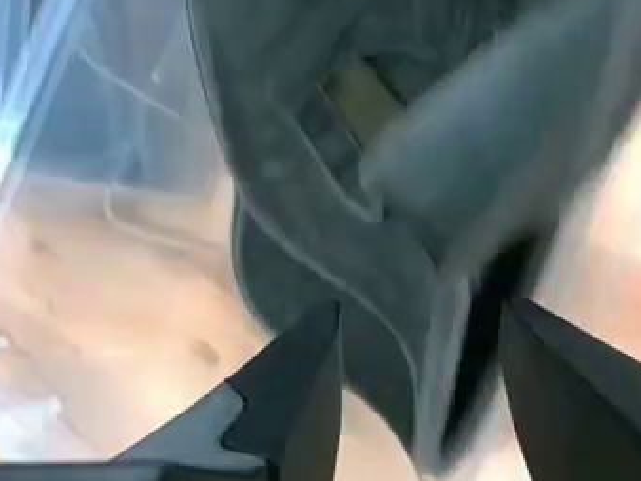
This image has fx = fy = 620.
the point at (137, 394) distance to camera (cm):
36.1
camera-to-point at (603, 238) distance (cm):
26.2
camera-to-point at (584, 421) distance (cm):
7.2
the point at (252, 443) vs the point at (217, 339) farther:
point at (217, 339)
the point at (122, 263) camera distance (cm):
38.0
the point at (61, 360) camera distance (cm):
39.0
